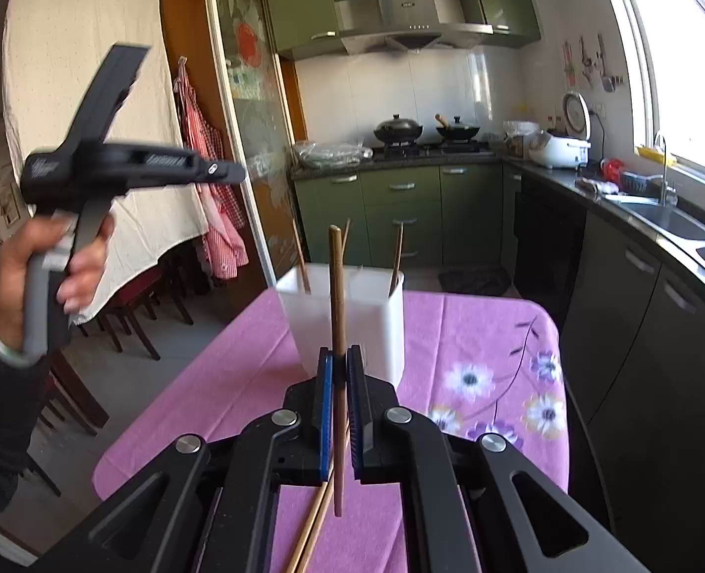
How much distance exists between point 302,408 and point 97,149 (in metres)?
0.171

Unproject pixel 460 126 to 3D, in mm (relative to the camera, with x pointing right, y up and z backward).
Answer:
(681, 986, -1629)

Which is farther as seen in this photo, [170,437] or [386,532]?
[170,437]

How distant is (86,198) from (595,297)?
1.191 metres

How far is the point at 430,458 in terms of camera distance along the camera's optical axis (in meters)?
0.065

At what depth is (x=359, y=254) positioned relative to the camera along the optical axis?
199.0cm

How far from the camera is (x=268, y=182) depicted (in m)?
1.466

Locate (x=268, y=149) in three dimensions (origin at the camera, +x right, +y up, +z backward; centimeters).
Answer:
(-44.6, 74.1, -149.5)

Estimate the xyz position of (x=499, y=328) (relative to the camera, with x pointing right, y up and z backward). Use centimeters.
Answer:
(24.2, -6.9, -46.0)

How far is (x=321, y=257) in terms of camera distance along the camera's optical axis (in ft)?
6.674

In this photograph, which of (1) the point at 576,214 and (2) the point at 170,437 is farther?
(1) the point at 576,214

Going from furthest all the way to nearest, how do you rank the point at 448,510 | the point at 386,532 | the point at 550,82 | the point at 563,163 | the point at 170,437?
the point at 550,82, the point at 563,163, the point at 170,437, the point at 386,532, the point at 448,510

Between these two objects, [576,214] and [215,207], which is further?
[215,207]

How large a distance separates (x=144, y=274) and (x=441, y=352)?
71.74 inches

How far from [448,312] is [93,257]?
50.8 cm

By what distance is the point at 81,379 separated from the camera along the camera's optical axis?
142.8 centimetres

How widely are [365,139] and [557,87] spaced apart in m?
1.453

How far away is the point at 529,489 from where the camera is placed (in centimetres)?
5.5

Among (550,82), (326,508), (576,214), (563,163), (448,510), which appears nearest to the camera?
(448,510)

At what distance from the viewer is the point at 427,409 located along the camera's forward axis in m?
0.355

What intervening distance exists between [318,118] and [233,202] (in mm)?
1185

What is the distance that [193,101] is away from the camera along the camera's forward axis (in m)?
1.048

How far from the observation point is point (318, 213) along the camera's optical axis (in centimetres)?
186.2
